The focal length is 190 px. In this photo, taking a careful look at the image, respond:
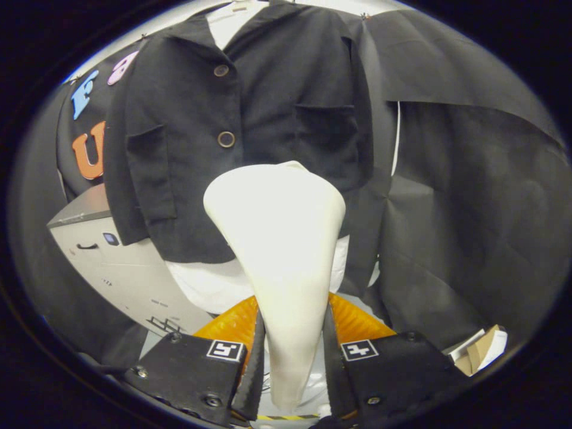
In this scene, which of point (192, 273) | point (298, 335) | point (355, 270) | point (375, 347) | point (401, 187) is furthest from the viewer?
point (355, 270)

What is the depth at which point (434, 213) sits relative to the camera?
58.3 cm

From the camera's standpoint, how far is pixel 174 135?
7.54 inches

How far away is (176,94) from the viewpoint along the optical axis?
0.167 m

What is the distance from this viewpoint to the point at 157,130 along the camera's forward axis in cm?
18.3

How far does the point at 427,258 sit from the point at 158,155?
0.929 metres

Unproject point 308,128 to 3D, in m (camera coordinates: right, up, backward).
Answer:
(0.028, 0.127, -0.225)

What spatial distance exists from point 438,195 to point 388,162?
28.1 centimetres

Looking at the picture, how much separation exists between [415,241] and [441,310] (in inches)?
16.03

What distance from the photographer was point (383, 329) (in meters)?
0.076

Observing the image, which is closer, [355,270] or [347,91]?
[347,91]

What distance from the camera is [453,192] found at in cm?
48.3

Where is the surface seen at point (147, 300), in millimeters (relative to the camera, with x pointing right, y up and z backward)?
(-415, -284, -392)

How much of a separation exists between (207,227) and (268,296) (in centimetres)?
16.2

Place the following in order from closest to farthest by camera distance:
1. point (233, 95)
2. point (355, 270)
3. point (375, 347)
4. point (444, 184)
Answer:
point (375, 347)
point (233, 95)
point (444, 184)
point (355, 270)

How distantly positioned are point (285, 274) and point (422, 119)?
31.44 inches

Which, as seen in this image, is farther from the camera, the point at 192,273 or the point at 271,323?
the point at 192,273

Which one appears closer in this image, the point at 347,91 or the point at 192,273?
the point at 347,91

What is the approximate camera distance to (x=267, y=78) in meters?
0.186

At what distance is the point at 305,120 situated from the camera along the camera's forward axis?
0.218 m

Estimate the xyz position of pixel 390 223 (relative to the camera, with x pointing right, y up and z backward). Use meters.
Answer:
(0.492, -0.046, -0.810)

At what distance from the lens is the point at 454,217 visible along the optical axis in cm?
49.1

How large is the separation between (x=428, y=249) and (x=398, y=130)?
0.604 m
